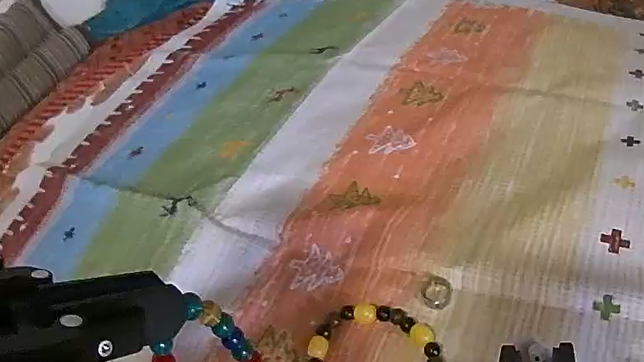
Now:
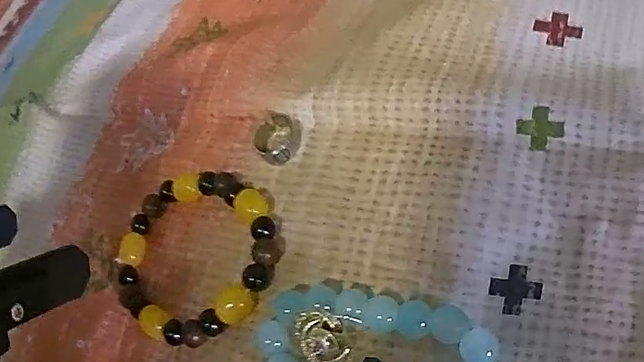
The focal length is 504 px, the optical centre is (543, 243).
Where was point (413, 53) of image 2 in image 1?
[528, 251]
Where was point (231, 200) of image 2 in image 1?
[407, 329]
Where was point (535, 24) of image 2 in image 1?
[601, 237]
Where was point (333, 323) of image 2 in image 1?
out of view
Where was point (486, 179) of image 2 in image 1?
[574, 335]
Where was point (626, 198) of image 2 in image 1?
out of view
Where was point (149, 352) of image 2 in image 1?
out of view
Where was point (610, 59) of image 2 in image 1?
out of view
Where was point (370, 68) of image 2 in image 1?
[497, 255]
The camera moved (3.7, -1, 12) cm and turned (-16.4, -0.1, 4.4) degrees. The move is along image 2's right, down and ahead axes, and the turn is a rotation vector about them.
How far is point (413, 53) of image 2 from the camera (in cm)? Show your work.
Same point in image 1: (528, 251)
Lens distortion: too large to triangulate
Depth by eye: about 18.4 cm
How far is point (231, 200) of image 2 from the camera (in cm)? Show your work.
Same point in image 1: (407, 329)
Lens distortion: too large to triangulate
Depth by eye: about 15.9 cm
